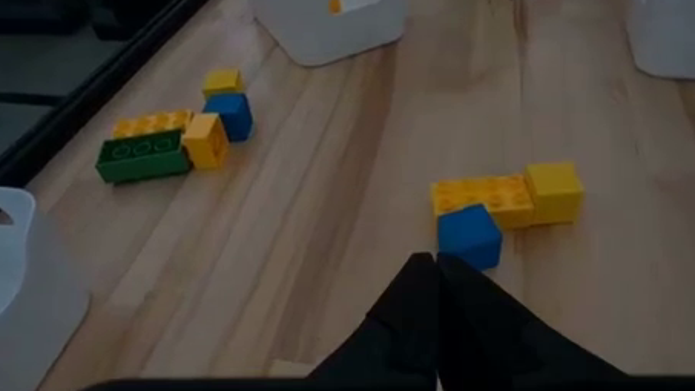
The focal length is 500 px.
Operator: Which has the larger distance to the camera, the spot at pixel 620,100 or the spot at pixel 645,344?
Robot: the spot at pixel 620,100
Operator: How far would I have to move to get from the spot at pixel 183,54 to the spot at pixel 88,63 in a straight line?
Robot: approx. 213.9 centimeters
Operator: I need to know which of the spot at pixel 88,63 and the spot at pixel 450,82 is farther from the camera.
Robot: the spot at pixel 88,63
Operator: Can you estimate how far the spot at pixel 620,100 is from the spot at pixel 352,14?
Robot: approx. 25.5 centimeters
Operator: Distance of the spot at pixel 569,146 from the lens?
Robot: approx. 37.4 centimeters
